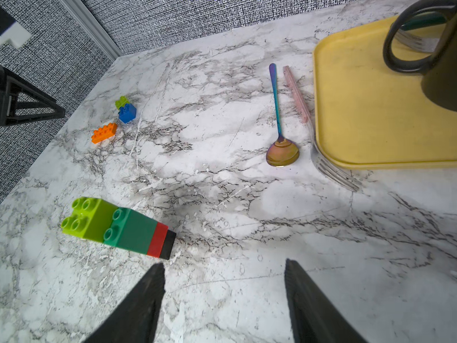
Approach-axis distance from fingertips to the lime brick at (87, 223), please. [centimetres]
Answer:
6.1 cm
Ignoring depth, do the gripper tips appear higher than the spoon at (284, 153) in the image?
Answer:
no
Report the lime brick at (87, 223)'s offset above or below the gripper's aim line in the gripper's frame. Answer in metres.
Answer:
down 0.024 m
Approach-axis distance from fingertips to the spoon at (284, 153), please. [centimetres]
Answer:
15.0 cm
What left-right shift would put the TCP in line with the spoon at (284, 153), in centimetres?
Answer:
right 7.1 cm
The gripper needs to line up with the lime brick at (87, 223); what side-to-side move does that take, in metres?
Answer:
left 0.115 m
